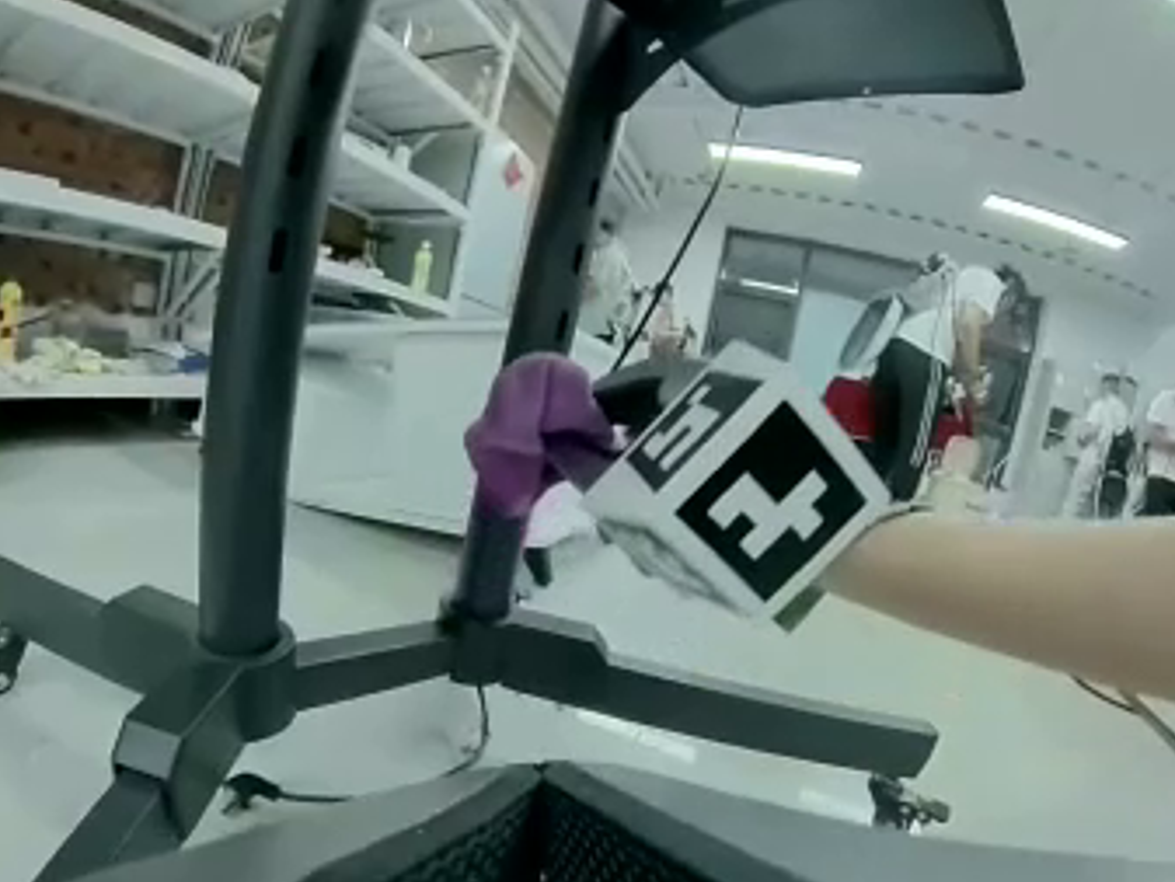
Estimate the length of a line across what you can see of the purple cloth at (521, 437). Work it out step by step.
Real size ≈ 8.4 cm
Edges: (473, 462), (595, 401)
Size in the image = √((595 - 473)² + (462 - 401)²) = 136 px
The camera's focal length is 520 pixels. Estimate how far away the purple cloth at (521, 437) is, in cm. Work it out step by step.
Depth = focal length · real size / size in the image = 520 · 8.4 / 136 = 32.1 cm
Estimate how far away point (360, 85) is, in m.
1.80
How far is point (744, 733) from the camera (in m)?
0.42
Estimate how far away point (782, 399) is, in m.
0.15
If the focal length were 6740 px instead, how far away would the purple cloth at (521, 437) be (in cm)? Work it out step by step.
Depth = focal length · real size / size in the image = 6740 · 8.4 / 136 = 416.3 cm
